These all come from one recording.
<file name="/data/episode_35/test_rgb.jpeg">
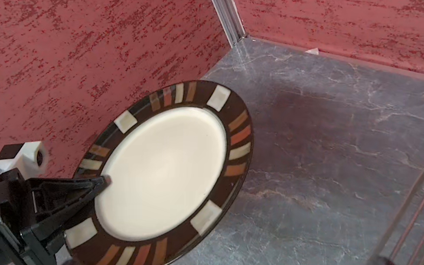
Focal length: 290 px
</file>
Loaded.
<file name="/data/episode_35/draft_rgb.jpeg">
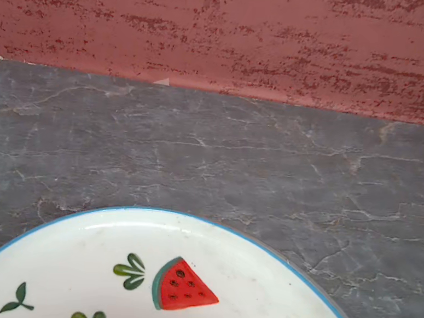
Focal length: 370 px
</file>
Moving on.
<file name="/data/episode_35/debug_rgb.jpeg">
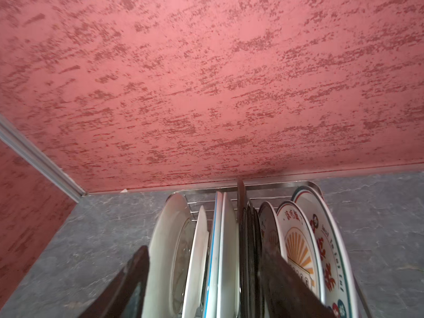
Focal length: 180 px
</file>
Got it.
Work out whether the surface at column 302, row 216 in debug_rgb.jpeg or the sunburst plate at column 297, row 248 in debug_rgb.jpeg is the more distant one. the sunburst plate at column 297, row 248 in debug_rgb.jpeg
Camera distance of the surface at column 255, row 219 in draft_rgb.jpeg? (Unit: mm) about 293 millimetres
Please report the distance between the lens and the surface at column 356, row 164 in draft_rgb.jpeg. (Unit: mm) about 374 millimetres
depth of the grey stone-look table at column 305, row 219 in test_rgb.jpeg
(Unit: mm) about 375 millimetres
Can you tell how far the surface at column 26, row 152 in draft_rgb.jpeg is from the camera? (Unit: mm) about 297 millimetres
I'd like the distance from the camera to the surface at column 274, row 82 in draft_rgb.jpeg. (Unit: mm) about 461 millimetres
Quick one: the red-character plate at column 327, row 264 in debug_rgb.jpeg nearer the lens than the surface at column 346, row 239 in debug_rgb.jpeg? yes
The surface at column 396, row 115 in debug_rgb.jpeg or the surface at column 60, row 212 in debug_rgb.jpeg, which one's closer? the surface at column 396, row 115 in debug_rgb.jpeg
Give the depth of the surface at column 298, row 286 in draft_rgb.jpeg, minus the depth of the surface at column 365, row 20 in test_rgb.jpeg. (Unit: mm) -251 millimetres
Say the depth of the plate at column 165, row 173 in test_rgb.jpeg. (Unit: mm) about 328 millimetres
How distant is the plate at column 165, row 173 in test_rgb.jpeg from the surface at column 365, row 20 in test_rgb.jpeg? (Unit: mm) about 391 millimetres
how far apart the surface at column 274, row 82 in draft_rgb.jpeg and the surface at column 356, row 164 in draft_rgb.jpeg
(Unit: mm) about 136 millimetres
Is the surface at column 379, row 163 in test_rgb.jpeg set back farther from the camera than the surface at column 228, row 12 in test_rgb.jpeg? no
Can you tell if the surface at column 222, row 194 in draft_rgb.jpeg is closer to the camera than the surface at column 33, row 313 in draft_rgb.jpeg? no
